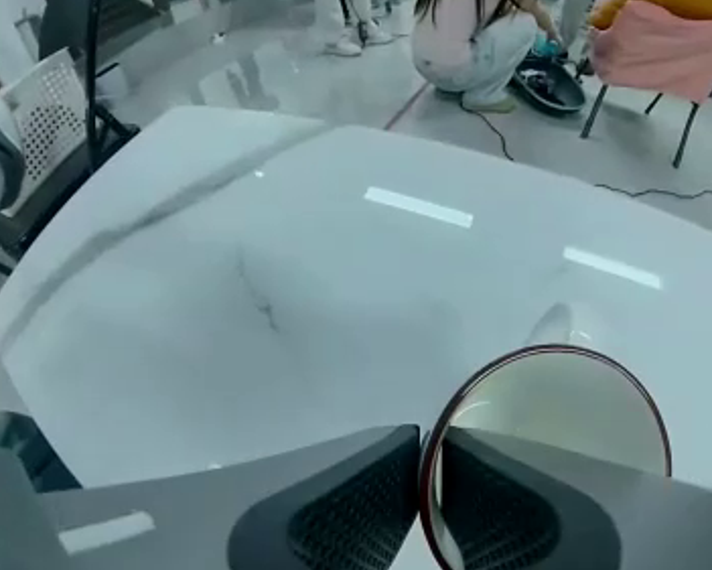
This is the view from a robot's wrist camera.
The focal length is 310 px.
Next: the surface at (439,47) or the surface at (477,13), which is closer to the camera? The surface at (477,13).
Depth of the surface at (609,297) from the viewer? 21.9 centimeters.
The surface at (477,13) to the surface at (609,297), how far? 116.1 centimeters.
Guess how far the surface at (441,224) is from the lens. 29.1 centimeters.
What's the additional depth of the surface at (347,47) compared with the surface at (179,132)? 117.4 centimeters.
